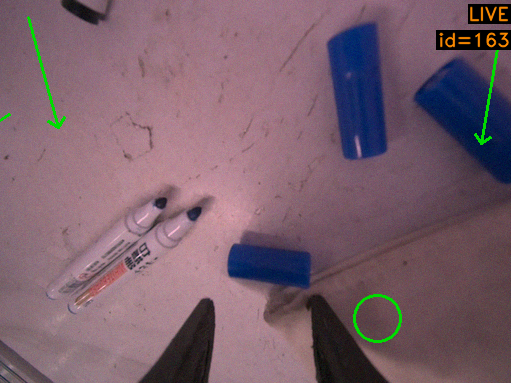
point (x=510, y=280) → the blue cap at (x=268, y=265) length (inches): 3
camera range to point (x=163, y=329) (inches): 6
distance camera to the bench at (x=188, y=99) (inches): 4
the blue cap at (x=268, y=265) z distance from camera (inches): 3
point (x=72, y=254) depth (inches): 6
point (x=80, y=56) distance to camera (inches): 4
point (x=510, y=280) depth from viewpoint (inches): 3
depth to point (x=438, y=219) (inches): 3
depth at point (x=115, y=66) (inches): 4
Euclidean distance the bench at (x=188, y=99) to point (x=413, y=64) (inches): 3
